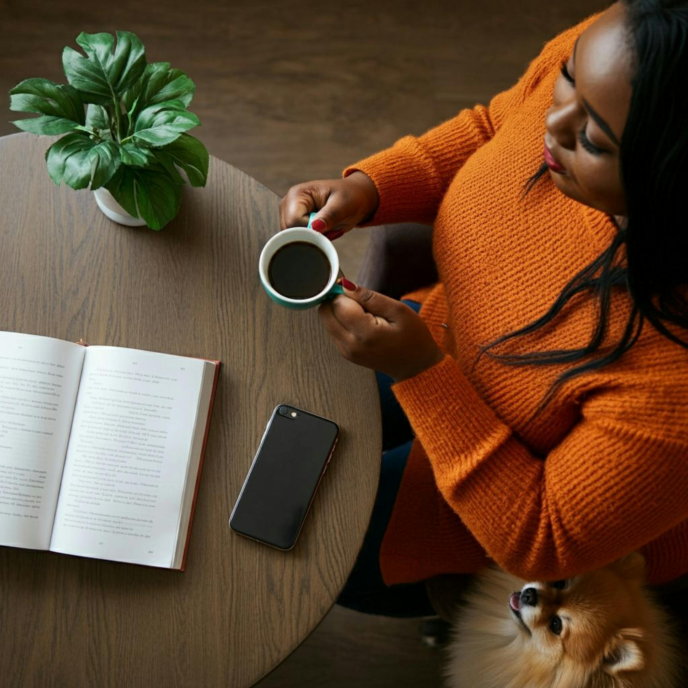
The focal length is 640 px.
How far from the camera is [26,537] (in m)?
0.86

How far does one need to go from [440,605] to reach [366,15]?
1.65 m

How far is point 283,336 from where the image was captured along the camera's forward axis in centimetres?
100

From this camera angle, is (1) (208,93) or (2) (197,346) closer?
(2) (197,346)

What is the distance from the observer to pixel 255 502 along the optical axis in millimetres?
921

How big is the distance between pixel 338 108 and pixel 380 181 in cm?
93

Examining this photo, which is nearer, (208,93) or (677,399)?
(677,399)

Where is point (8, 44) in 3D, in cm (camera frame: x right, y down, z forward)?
(-95, -84, 181)

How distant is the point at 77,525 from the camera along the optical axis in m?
0.88

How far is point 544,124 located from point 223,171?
51 cm

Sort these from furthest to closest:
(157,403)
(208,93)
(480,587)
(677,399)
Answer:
(208,93)
(480,587)
(157,403)
(677,399)

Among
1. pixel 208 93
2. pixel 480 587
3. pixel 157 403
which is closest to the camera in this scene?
pixel 157 403

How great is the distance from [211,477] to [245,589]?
164 millimetres

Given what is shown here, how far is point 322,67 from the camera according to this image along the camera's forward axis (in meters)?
1.89

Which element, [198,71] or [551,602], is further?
[198,71]

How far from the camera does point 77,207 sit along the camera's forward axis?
3.33ft

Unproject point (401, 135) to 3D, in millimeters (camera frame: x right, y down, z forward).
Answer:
(169, -611, 1883)

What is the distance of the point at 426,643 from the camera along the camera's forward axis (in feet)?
5.32

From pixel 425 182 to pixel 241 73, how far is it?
1031mm

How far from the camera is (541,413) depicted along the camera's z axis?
0.89m

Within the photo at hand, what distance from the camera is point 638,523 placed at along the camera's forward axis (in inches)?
32.4

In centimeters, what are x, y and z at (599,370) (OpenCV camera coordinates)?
(33, 3, 82)

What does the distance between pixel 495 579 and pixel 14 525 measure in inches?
30.7
